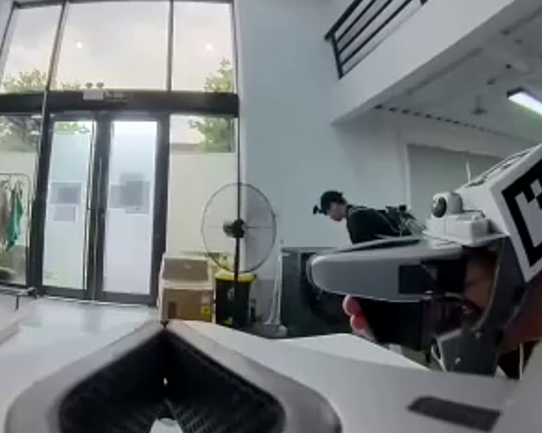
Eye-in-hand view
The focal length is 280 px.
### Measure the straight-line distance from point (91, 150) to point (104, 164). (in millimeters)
roughly 274 mm

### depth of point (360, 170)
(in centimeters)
roughly 392.5 cm

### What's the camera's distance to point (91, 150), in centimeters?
roughly 292.7 cm

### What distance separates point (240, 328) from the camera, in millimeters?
roughly 2833 mm

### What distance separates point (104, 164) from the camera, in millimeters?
roughly 2987 mm

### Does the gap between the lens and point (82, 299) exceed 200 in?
no

